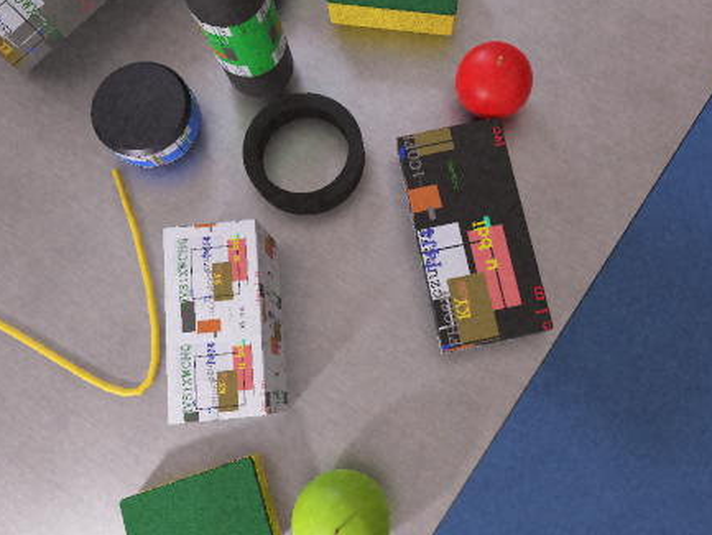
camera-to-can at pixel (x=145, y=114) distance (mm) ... 552
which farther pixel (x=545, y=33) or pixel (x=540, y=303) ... pixel (x=545, y=33)
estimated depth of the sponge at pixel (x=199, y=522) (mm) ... 494
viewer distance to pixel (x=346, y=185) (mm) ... 539
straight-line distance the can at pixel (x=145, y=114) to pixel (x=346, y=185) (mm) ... 177
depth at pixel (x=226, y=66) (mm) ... 541
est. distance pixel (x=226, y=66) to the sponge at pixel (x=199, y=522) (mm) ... 354
